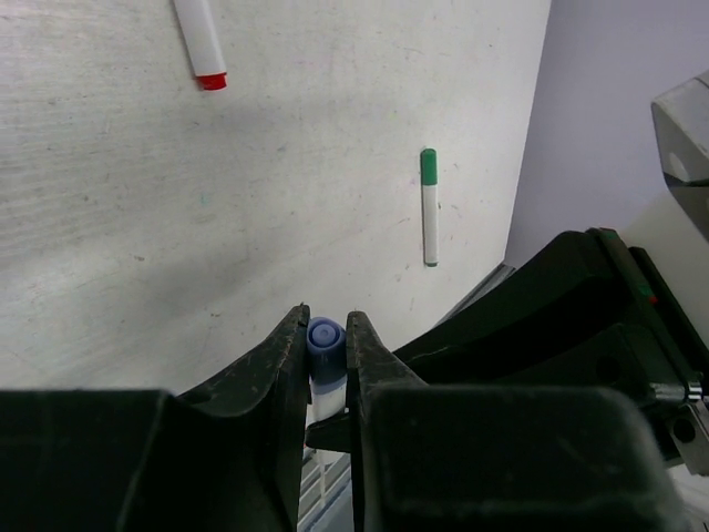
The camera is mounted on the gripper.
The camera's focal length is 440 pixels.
I want to know how far the red cap at (212, 81) is from the camera. Answer in a sentence.
Answer: It's 18.3 cm away.
is the blue cap at (324, 338) more distant from the lens than the green cap at (429, 166)
Answer yes or no.
Answer: No.
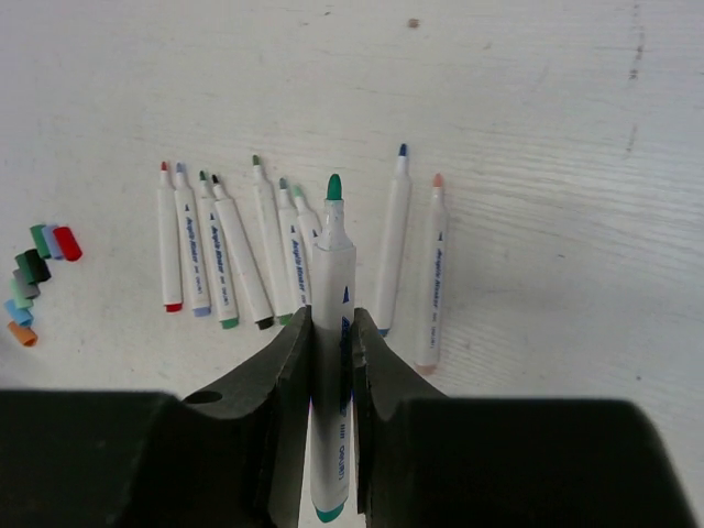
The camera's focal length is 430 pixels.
I want to know how far the uncapped green pen at (332, 254) is from the camera. Answer in a sentence.
Answer: It's 12.5 cm away.
is the point at (613, 373) more distant from the lens than the point at (190, 160)
Answer yes or no.
Answer: No.
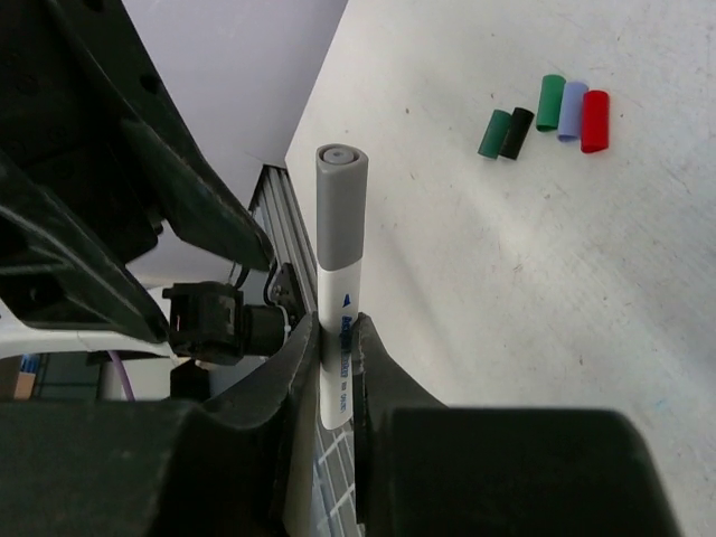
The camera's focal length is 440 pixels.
I want to know how far the grey cap at (340, 213) is from the camera. Answer in a sentence.
Answer: It's 10.5 cm away.
is the white pen at (338, 386) more distant from the lens than the point at (436, 72)
Answer yes or no.
Answer: No.
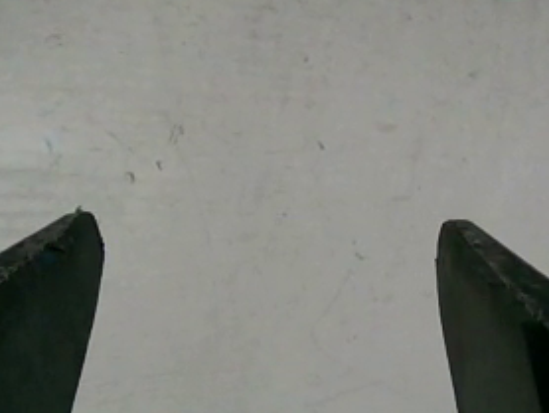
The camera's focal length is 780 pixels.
I want to know how far the point at (544, 113) is from the camera. Answer in a sentence.
Answer: It's 39.3 cm away.
is the point at (44, 135) more distant from the lens than the point at (2, 315)
Answer yes or no.
Answer: Yes.
